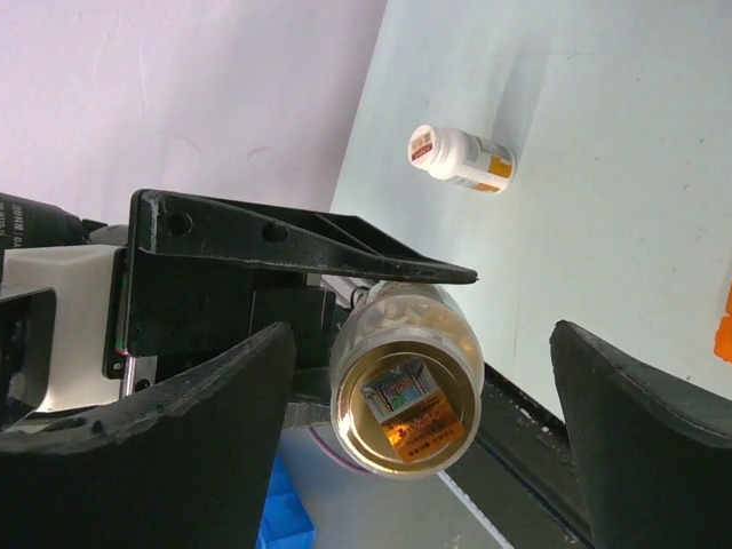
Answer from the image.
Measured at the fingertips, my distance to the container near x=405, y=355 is 24 millimetres.
